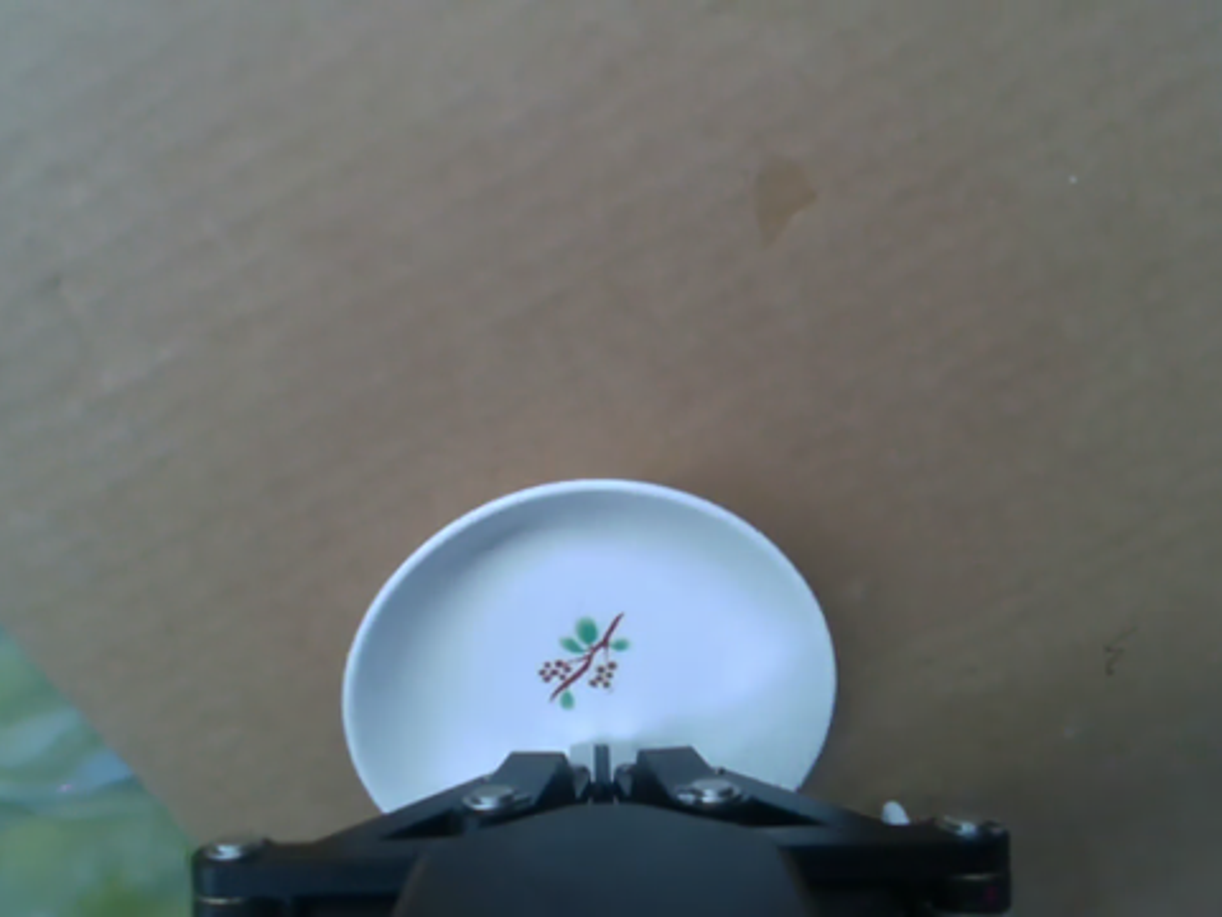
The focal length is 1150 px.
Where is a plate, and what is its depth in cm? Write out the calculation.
Position in the image: (602, 615)
Edge pixels: (351, 652), (826, 628)
Span in the image = sqrt((826 - 351)^2 + (652 - 628)^2) = 476 px
True span: about 9.2 cm
Distance from the camera = focal length * true span / span in the image = 1150 * 9.2 / 476 = 22.2 cm
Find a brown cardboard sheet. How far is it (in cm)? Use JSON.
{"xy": [286, 271], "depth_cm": 21.6}
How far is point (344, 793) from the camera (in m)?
0.269
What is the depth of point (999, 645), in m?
0.266
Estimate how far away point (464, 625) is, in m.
0.227
